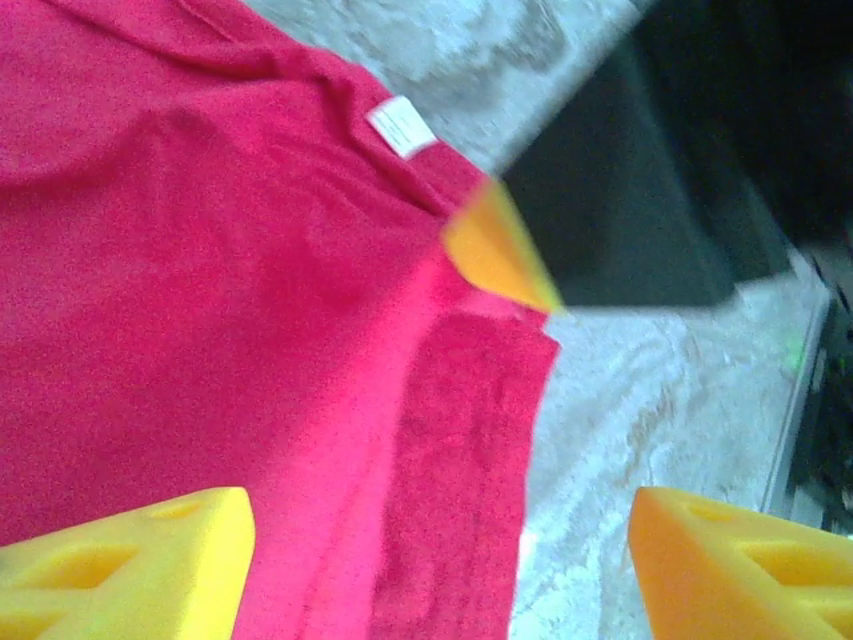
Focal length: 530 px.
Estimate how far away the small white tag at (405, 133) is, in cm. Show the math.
Physical size ≈ 3.3 cm
Opposite edges: (382, 102), (419, 151)
Size in the image = √((419 - 382)² + (151 - 102)²) = 61 px
Distance = focal length · physical size / size in the image = 530 · 3.3 / 61 = 28.7 cm
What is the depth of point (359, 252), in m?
0.25
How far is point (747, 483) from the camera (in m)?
0.29
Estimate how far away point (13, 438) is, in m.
0.17
